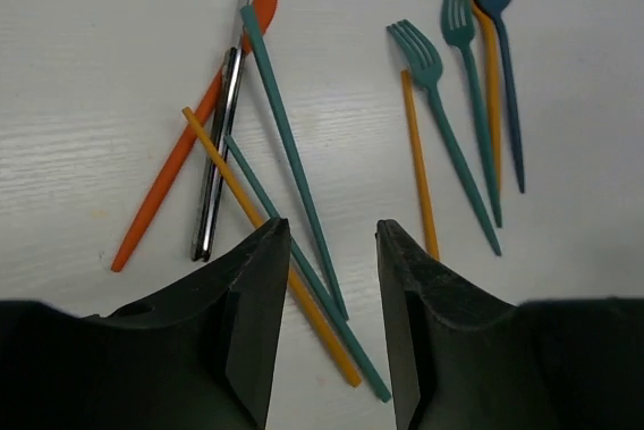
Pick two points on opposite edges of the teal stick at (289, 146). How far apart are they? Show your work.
Actual span ≈ 18.7 cm
Edge pixels: (245, 6), (344, 318)
Span in pixels = sqrt((344 - 245)^2 + (318 - 6)^2) = 327 px
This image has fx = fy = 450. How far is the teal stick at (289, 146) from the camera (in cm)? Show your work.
Depth = focal length * actual span / span in pixels = 450 * 18.7 / 327 = 25.7 cm
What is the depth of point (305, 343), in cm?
26.1
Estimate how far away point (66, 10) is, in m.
0.219
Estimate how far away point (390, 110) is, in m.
0.289
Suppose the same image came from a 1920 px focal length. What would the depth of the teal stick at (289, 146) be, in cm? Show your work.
Depth = focal length * actual span / span in pixels = 1920 * 18.7 / 327 = 109.8 cm
